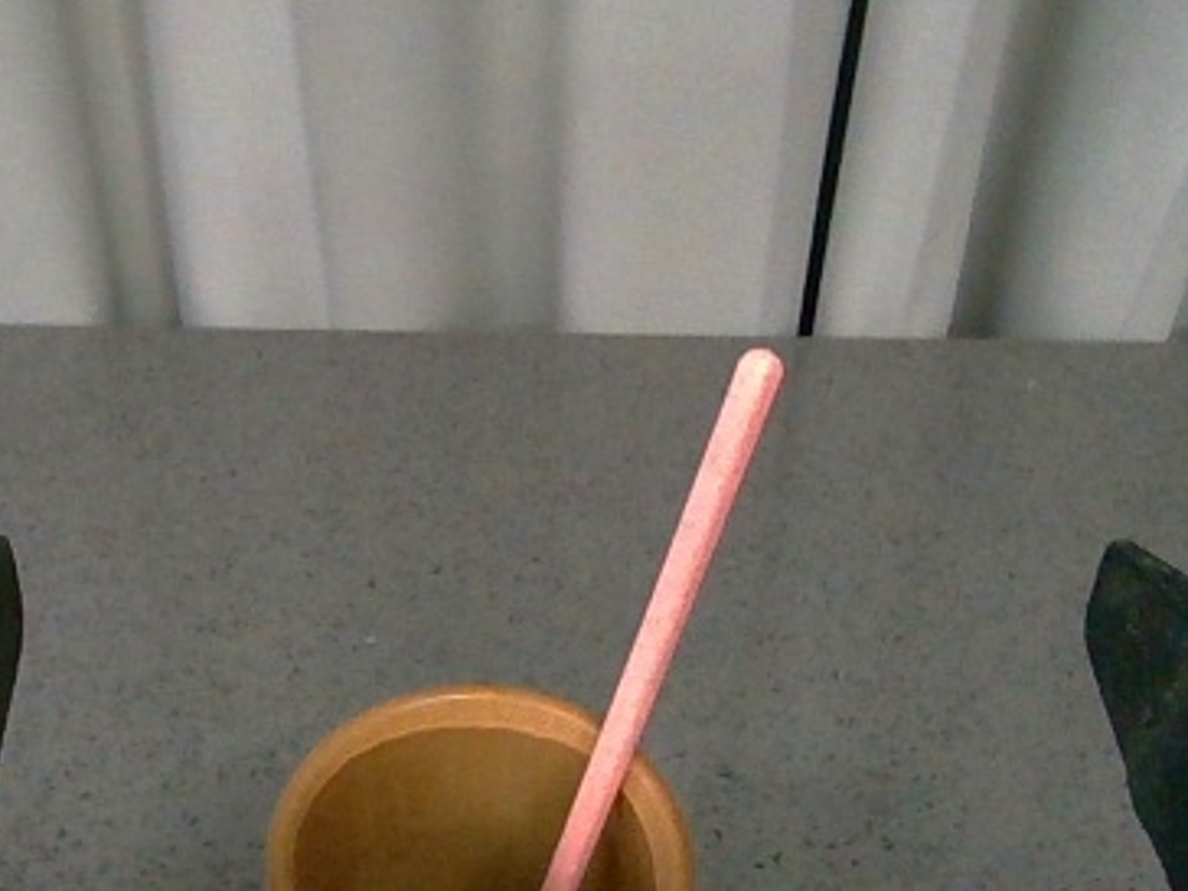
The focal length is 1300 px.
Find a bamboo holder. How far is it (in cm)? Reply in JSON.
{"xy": [481, 869], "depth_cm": 30.1}
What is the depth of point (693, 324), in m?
0.665
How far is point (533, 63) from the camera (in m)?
0.614
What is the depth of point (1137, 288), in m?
0.632
